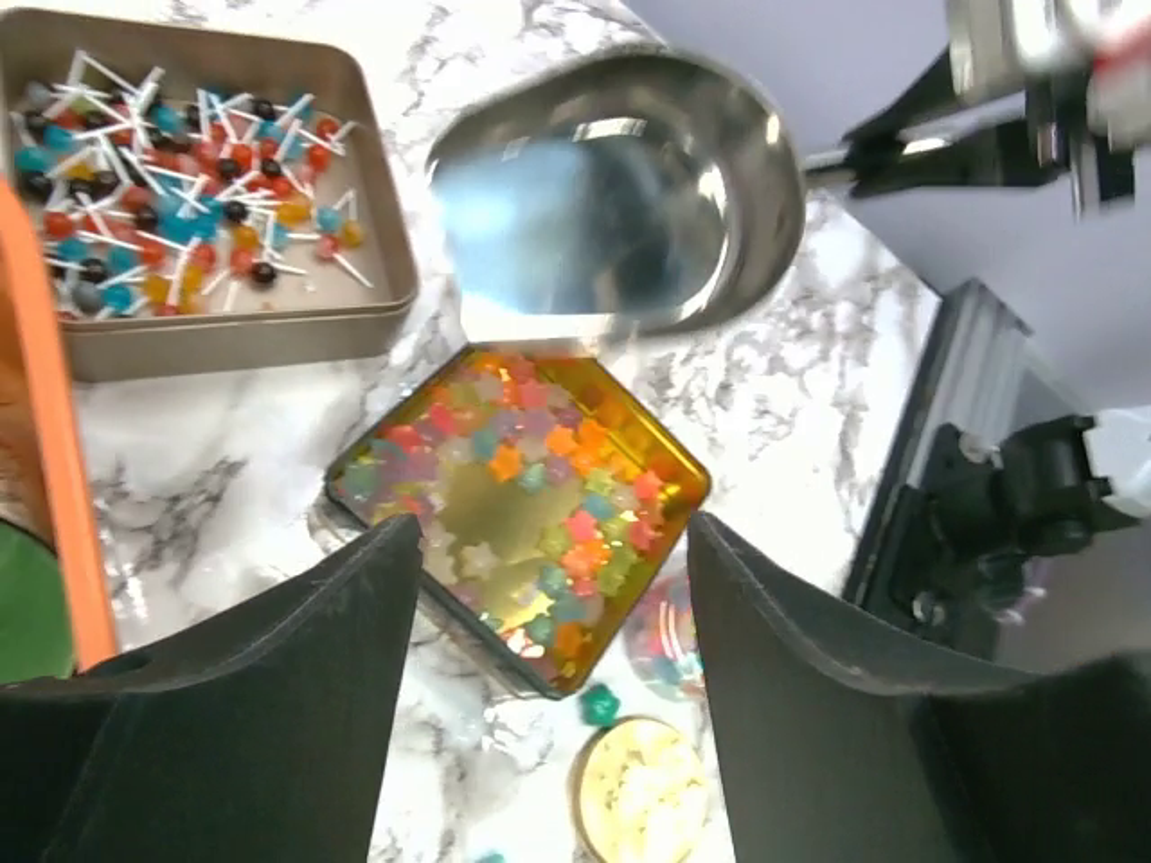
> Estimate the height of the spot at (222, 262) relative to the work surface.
0mm.
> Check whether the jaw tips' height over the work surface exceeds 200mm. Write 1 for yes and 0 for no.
1.
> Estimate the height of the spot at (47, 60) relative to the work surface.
28mm.
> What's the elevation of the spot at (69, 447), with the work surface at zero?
170mm.
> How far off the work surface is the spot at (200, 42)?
48mm.
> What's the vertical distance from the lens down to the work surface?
397mm.
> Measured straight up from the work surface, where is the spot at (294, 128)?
16mm.
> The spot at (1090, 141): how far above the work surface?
317mm.
